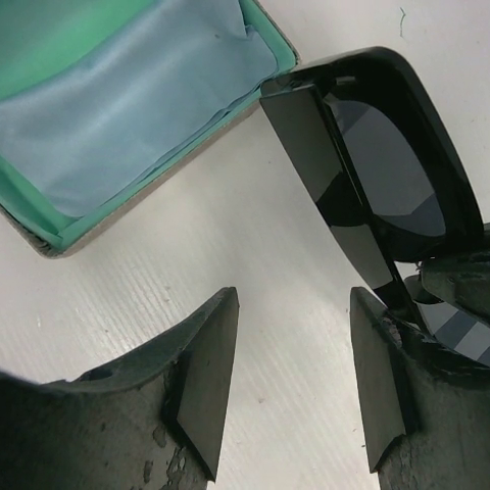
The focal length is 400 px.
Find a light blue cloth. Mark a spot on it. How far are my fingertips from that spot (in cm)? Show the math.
Where the fingertips would meet: pixel (292, 295), depth: about 14.9 cm
Light blue cloth: pixel (91, 130), depth: about 19.7 cm
Forward = object depth - fingertip depth = 19.7 - 14.9 = 4.8 cm
Right of the fingertips: about -10.1 cm
Down from the fingertips: about -7.6 cm
Straight-line distance = sqrt(forward^2 + right^2 + down^2) = sqrt(4.8^2 + (-10.1)^2 + (-7.6)^2) = 13.5 cm
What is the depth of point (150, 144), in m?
0.205
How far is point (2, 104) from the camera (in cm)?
17.0
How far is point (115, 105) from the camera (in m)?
0.198
